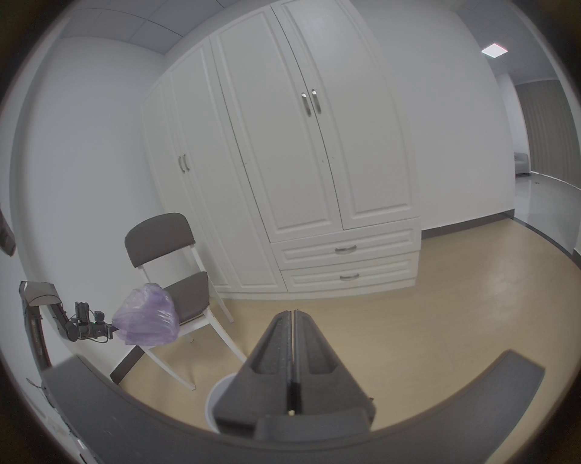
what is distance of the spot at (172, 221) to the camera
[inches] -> About 27.3 in from the camera.
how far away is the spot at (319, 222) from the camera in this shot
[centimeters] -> About 76.1 cm.
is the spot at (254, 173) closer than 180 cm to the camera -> yes
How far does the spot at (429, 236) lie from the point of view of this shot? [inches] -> Around 44.0 in.
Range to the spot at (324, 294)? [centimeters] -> Somewhere near 94.2 cm.
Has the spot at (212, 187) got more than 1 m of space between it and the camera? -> no
